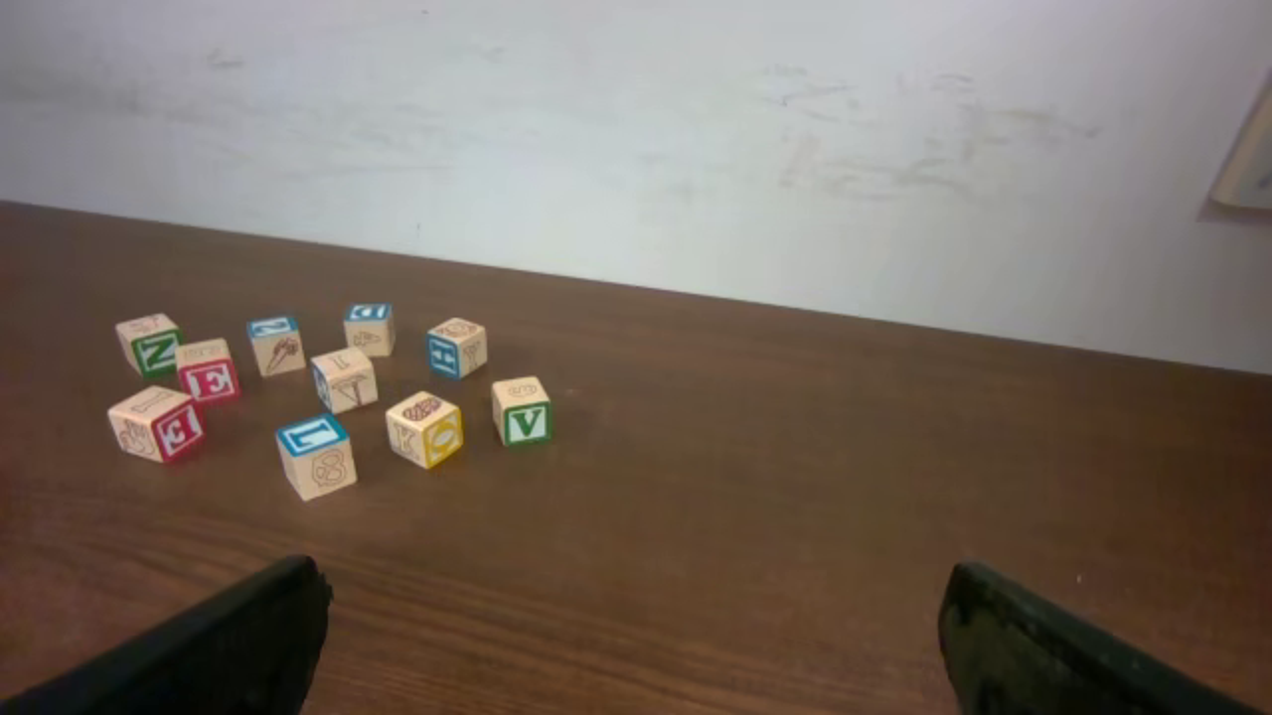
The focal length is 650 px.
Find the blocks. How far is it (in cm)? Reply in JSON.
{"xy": [342, 378], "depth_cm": 41.3}
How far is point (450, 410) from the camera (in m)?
0.382
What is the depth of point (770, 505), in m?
0.369
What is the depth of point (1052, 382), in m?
0.524
